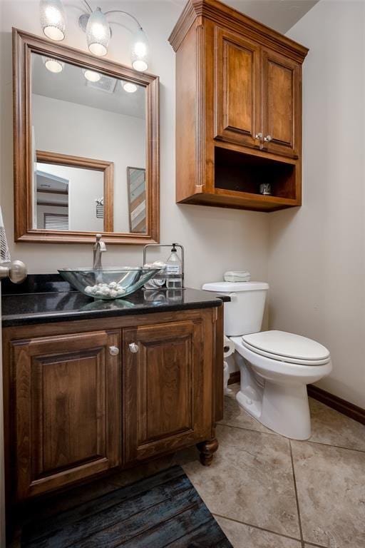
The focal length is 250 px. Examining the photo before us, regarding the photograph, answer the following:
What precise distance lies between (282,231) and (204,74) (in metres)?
1.17

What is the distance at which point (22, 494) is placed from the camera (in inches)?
32.1

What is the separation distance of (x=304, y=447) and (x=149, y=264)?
1.29 metres

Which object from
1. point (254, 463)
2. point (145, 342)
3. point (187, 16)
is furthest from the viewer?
point (187, 16)

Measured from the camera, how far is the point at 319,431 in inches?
55.7

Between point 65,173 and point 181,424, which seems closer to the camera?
point 181,424

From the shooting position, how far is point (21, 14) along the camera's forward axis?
4.07 feet

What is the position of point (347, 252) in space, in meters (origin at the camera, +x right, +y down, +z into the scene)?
(1.02, -0.13, 1.56)

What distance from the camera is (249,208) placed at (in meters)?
1.94

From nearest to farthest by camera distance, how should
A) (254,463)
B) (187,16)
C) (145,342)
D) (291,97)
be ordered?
(145,342) → (254,463) → (187,16) → (291,97)

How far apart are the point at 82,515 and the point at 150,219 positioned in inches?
55.0

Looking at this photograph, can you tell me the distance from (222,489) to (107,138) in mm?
1832

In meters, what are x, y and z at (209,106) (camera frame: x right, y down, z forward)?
(0.15, -0.93, 1.40)

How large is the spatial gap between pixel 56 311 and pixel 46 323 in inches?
2.5

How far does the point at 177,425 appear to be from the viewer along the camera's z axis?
106cm

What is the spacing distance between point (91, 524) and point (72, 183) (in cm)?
150

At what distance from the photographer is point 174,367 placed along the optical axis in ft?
3.39

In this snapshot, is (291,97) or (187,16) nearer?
(187,16)

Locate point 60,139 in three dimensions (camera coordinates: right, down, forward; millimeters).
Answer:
(-650, -714, 1342)

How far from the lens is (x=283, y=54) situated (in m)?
1.63

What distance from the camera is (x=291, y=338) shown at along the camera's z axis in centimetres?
151

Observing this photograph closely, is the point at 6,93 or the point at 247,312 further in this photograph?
the point at 247,312

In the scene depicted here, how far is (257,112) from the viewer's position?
1.54m
